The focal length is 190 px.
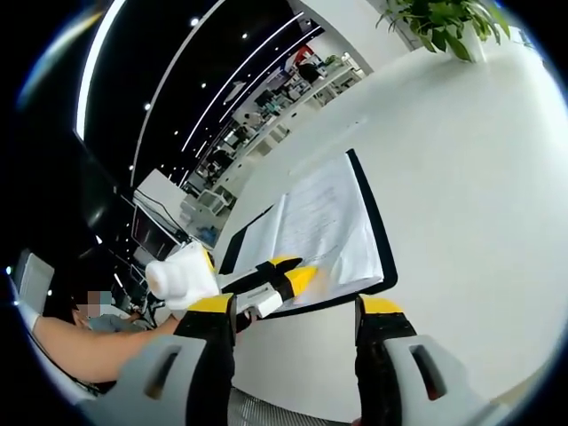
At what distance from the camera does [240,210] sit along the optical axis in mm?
788

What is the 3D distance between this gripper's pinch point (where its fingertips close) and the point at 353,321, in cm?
8.6

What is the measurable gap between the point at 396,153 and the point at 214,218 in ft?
12.101

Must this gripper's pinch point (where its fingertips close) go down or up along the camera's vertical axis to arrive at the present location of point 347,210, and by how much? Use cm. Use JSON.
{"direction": "up", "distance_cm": 7.1}

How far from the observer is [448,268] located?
121 mm

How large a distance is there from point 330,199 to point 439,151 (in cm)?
20.3

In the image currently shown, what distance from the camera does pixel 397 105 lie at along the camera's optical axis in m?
0.356

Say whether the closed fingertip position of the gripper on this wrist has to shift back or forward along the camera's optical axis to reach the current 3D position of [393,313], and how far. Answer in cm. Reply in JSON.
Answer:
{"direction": "back", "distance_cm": 4.7}

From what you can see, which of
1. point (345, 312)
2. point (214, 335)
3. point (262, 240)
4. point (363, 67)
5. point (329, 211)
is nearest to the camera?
point (214, 335)

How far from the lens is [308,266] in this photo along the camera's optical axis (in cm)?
24.8

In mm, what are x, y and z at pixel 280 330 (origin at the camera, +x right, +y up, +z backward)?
(-16, -159, -227)

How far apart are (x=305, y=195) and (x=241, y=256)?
236mm

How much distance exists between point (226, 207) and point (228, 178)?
695 millimetres

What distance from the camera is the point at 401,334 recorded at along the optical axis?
0.202 ft

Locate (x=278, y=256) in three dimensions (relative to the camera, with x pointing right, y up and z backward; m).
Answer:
(-0.024, -0.071, -0.335)

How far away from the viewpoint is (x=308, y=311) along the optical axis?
21.6 cm

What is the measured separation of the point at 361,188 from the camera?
284mm

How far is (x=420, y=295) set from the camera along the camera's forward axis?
131 mm

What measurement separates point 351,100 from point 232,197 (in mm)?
3008

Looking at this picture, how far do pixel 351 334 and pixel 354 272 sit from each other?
0.070 meters

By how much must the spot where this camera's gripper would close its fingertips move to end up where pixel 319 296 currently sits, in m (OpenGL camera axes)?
(0.030, -0.037, -0.089)

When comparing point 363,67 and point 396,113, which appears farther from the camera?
point 363,67

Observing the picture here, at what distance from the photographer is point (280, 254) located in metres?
0.330

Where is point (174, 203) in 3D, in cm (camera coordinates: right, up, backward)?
(-276.6, 31.1, -379.7)

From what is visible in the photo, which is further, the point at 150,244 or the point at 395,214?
the point at 150,244

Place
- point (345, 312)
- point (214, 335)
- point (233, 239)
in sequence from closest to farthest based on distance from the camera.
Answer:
point (214, 335) < point (345, 312) < point (233, 239)

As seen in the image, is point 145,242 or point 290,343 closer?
point 290,343
